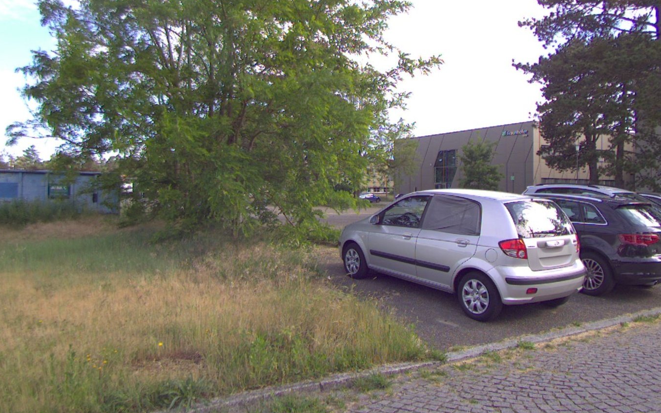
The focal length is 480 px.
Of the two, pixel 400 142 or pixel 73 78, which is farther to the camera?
pixel 400 142

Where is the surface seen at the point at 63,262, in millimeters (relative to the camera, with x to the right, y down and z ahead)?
(-4481, 909, 7965)

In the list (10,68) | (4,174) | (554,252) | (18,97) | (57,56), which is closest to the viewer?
(554,252)

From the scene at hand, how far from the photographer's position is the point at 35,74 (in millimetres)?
11577

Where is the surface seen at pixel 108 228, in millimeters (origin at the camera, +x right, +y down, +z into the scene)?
(-4964, 478, 10581)

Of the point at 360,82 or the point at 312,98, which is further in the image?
the point at 360,82

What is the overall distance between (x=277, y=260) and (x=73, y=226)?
670 cm

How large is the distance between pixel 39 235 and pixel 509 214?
31.8ft

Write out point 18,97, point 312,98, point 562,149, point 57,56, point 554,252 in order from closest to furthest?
point 554,252 < point 312,98 < point 57,56 < point 18,97 < point 562,149

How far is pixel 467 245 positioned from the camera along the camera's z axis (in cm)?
590

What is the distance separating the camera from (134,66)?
9.39 metres

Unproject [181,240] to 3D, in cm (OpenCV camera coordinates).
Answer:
(-279, 61, 895)

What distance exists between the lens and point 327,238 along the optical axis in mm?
11740

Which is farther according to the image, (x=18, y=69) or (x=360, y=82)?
(x=18, y=69)

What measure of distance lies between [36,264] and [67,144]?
5.53 meters

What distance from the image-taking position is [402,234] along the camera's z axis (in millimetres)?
6809

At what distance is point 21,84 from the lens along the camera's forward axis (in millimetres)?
11988

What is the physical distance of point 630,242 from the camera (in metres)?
7.03

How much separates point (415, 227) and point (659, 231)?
3660mm

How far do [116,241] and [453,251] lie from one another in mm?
6549

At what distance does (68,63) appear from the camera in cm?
810

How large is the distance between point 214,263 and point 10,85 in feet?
23.0

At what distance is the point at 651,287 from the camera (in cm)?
795
